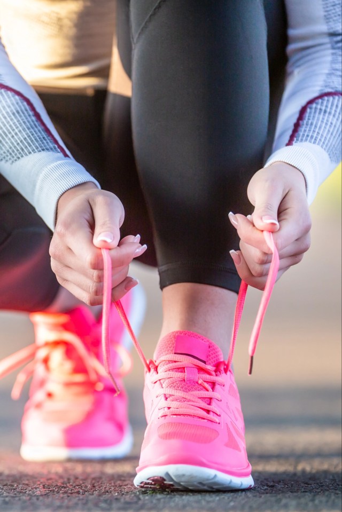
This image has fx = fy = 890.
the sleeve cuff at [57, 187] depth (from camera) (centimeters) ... 80
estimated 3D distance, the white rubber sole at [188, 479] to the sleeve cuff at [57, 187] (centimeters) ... 28
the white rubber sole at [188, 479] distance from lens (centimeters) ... 72
